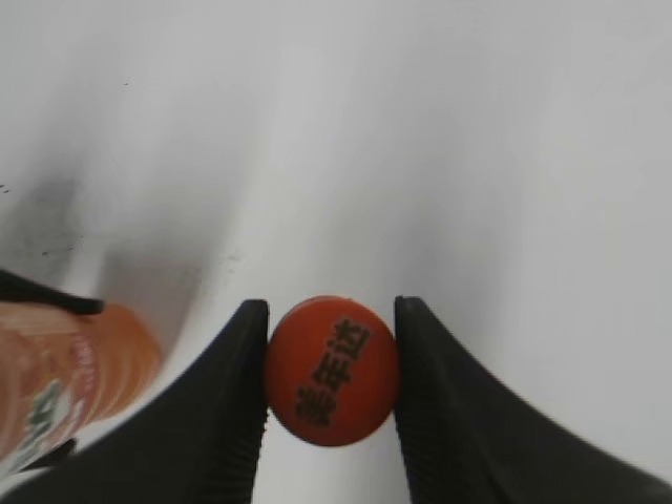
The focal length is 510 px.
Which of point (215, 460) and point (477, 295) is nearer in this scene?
point (215, 460)

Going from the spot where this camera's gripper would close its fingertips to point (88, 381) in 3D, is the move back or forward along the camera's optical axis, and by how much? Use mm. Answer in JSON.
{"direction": "forward", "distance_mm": 80}

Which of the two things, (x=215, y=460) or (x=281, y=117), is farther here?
(x=281, y=117)

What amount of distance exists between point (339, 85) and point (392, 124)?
0.04 metres

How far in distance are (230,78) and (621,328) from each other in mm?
285

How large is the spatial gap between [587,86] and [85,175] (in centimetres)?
32.5

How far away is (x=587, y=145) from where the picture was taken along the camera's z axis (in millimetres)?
334

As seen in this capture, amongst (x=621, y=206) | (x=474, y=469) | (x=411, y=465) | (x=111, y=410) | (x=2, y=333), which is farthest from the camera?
(x=621, y=206)

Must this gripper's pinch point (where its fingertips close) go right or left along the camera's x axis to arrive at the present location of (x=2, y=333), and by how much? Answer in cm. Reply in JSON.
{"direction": "left", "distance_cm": 10.4}

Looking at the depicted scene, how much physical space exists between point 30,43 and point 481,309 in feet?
1.08

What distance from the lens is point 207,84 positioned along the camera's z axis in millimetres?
332

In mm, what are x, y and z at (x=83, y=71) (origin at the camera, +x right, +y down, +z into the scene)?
(-162, -102, 330)

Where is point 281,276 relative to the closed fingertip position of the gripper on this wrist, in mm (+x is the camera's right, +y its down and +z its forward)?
(-33, 1, 186)

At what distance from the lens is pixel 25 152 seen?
31.6cm

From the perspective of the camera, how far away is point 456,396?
0.08 m

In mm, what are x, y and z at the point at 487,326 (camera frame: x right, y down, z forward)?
(88, 55, 305)

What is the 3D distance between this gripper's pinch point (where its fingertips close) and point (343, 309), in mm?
20

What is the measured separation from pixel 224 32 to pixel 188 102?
0.05 m

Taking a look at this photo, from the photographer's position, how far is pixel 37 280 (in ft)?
0.98

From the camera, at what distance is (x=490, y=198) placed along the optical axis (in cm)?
32.3

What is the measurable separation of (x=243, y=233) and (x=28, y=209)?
12.7cm

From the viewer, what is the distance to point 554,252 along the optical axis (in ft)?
1.04

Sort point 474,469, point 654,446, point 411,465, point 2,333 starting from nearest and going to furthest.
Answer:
point 474,469 → point 411,465 → point 2,333 → point 654,446

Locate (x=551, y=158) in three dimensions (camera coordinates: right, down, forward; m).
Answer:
(0.136, -0.048, 0.331)

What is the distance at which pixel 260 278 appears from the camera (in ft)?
1.00

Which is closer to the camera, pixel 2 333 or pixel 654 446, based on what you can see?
pixel 2 333

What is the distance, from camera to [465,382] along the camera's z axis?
0.08 m
